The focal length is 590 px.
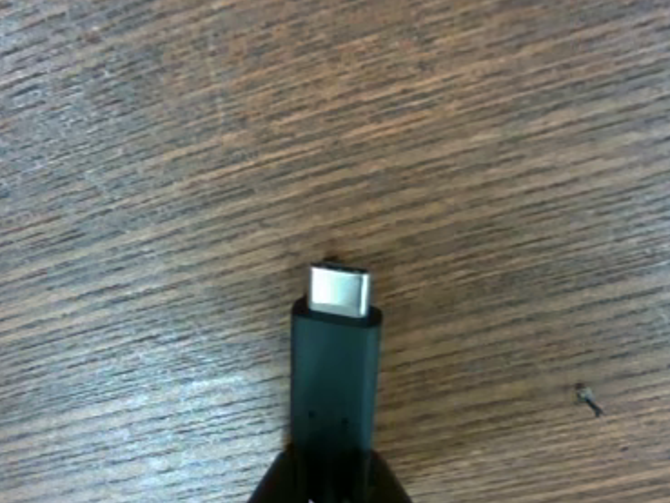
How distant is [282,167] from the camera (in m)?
0.076

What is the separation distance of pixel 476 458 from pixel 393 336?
2.7 cm

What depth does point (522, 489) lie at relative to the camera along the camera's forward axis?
97 millimetres

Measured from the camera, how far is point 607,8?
0.067m

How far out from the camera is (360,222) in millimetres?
78

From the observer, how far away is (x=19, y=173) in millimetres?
77

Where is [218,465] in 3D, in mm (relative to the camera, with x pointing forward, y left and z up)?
(97, 19, -36)

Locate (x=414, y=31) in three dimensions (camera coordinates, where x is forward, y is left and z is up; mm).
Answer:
(69, -9, 25)

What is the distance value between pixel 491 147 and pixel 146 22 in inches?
1.74

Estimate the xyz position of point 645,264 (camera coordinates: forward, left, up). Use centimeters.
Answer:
(8.0, -4.2, -0.2)

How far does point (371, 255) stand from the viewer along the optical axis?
0.264 feet

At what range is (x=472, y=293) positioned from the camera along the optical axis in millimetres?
82

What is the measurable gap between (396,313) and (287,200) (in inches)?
0.88

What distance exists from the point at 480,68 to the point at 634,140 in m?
0.022

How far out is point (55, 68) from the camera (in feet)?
0.234

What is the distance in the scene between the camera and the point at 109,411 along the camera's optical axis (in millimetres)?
93

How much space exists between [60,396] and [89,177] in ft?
0.123
